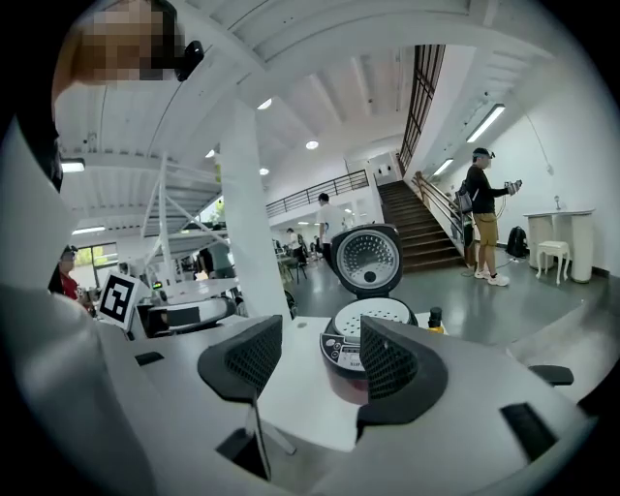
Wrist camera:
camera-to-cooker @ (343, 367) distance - 24 cm
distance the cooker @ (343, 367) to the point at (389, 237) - 40 cm
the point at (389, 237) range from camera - 47 cm
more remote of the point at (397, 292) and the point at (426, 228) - The point at (426, 228)
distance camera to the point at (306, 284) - 329 cm
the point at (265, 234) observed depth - 107 cm
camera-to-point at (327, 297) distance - 240 cm
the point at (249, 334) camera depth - 7 cm
